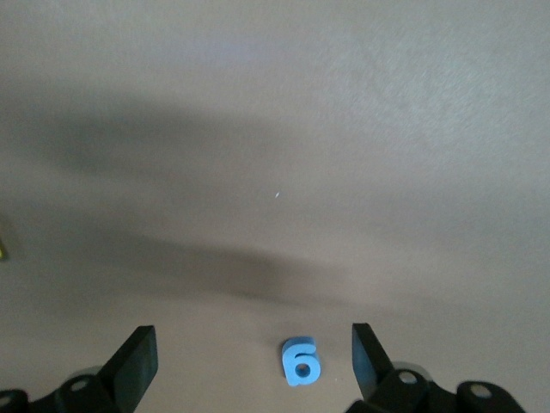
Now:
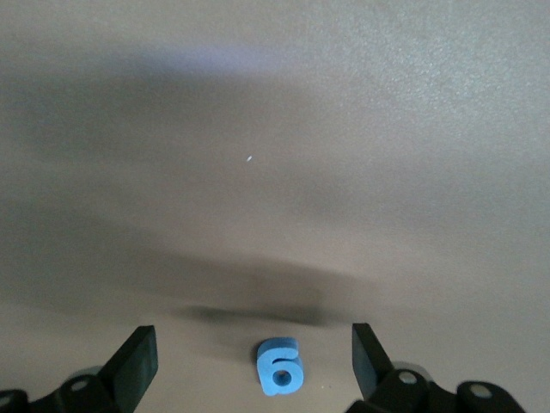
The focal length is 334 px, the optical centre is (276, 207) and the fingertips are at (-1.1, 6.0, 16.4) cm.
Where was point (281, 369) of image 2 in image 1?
[302, 362]
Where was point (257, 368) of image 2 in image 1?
[282, 363]
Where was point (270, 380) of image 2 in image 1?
[293, 372]
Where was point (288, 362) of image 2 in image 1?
[308, 356]
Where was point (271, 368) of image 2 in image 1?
[294, 362]
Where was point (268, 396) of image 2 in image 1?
[291, 386]
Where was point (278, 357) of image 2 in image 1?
[300, 352]
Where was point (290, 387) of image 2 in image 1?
[310, 378]
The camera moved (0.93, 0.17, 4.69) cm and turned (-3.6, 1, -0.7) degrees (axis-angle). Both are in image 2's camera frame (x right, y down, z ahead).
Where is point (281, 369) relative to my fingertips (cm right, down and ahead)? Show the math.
In image 1: (302, 362)
Lens distortion: small
Without the rotation = (302, 362) rotated by (3.6, -1, 0.7) degrees = (294, 337)
Parallax in y = 337 - 369 = -32 px
Pixels from centre = 337 - 207 = 130 px
Depth = (focal length * move down - pixels from centre * move ahead) / parallax = (334 * 0.17 - 130 * 4.69) / (-32) = (56.78 - 609.7) / (-32) = -552.92 / (-32) = 17.3 cm
Right of the camera = (x - centre x) * depth / focal length = (281 - 276) * 17.3 / 334 = 0.3 cm
Down from the camera = (y - centre y) * depth / focal length = (369 - 207) * 17.3 / 334 = 8.4 cm
From the fingertips = (right, down, depth) - fingertips = (0.3, 8.4, 17.3) - (-1.1, 6.0, 16.4) = (1.4, 2.4, 0.9) cm
If I closed now, would that point be between the fingertips? no
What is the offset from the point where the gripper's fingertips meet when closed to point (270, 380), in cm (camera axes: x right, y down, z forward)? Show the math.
In image 1: (293, 372)
Lens distortion: small
Without the rotation = (293, 372) rotated by (3.6, -1, 0.7) degrees = (285, 347)
Parallax in y = 347 - 380 = -33 px
Pixels from centre = 347 - 207 = 140 px
Depth = (focal length * move down - pixels from centre * move ahead) / parallax = (334 * 0.17 - 140 * 4.69) / (-33) = (56.78 - 656.6) / (-33) = -599.82 / (-33) = 18.2 cm
Right of the camera = (x - centre x) * depth / focal length = (270 - 276) * 18.2 / 334 = -0.3 cm
Down from the camera = (y - centre y) * depth / focal length = (380 - 207) * 18.2 / 334 = 9.4 cm
From the fingertips = (right, down, depth) - fingertips = (-0.3, 9.4, 18.2) - (-1.1, 6.0, 16.4) = (0.8, 3.4, 1.8) cm
If I closed now, would that point be between the fingertips? no
